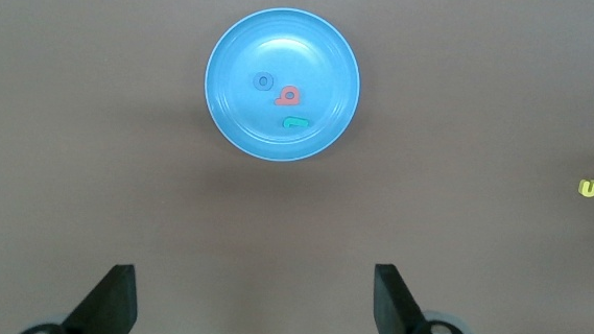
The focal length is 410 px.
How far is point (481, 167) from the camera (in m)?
0.57
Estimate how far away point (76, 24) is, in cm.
51.8
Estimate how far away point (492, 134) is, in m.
0.56
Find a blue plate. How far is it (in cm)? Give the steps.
Pixel: (282, 79)
Opposite edges: (205, 84), (358, 84)
Span in pixels = 358 - 205 = 153 px
Actual span ≈ 19.6 cm
Depth = focal length * actual span / span in pixels = 410 * 19.6 / 153 = 52.5 cm
